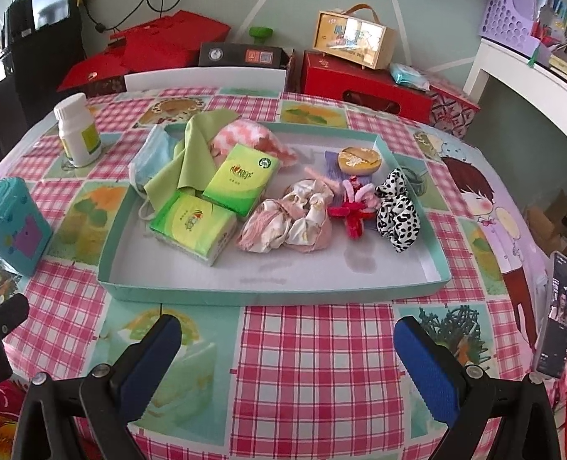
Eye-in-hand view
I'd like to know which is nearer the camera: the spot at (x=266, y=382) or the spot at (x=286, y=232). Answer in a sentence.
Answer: The spot at (x=266, y=382) is the nearer one.
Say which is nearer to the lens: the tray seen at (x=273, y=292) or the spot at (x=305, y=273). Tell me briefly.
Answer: the tray seen at (x=273, y=292)
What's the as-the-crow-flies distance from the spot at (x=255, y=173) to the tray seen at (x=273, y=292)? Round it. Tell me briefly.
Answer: 11 cm
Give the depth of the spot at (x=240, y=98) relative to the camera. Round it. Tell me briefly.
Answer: Around 41 cm.
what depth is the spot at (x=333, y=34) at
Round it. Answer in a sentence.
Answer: It's 53 cm away.
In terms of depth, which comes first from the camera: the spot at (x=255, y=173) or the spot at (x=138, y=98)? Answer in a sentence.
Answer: The spot at (x=255, y=173) sits closer.
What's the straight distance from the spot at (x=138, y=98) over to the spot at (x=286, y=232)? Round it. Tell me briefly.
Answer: approx 45 cm
